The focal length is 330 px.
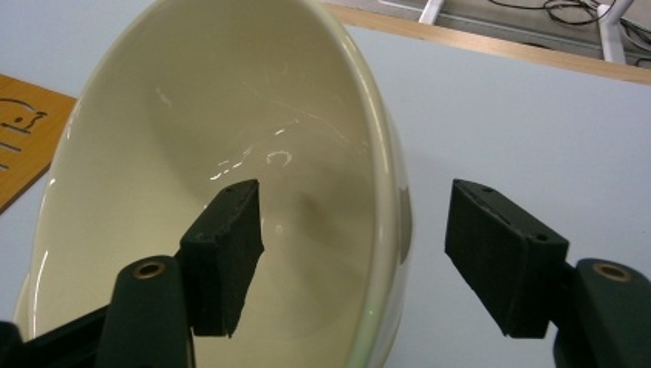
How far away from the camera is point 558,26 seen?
1544mm

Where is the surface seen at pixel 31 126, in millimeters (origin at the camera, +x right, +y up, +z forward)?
(-225, 44, 254)

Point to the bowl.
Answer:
(191,154)

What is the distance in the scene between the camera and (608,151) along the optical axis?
0.823ft

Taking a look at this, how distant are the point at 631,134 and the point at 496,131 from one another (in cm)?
10.6

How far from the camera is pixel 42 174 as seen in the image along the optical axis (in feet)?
0.76

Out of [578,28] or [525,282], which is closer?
[525,282]

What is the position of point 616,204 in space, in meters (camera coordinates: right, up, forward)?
(0.197, -0.014, 0.224)

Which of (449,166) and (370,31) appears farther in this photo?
(370,31)

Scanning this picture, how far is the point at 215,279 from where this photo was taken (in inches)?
2.67

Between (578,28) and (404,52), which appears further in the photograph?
(578,28)

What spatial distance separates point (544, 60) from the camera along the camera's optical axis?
1.134 ft

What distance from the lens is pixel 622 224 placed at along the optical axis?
8.49 inches

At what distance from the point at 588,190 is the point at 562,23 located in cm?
179.5

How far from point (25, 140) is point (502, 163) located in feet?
1.16

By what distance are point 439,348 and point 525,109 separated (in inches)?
8.18

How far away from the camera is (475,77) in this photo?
29.6cm

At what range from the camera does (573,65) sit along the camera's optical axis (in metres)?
0.34
